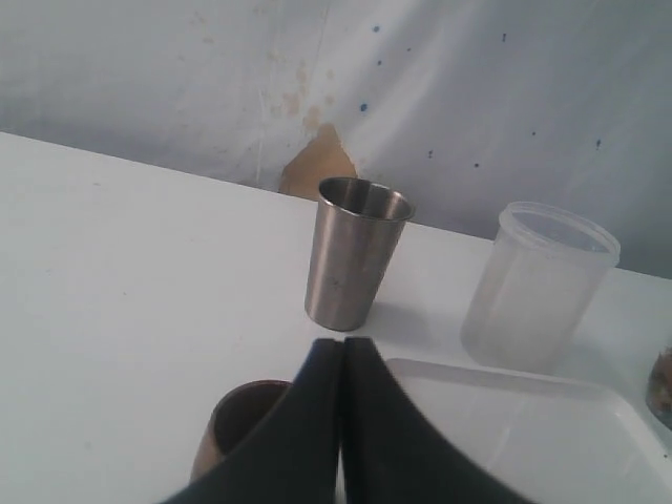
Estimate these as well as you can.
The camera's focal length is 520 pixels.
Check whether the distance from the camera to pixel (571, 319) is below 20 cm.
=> no
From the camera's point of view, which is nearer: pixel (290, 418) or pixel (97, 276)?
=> pixel (290, 418)
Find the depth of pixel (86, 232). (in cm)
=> 54.0
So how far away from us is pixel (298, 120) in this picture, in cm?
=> 76.0
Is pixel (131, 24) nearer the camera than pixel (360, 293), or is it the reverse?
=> pixel (360, 293)
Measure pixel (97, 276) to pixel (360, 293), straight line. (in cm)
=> 24.1
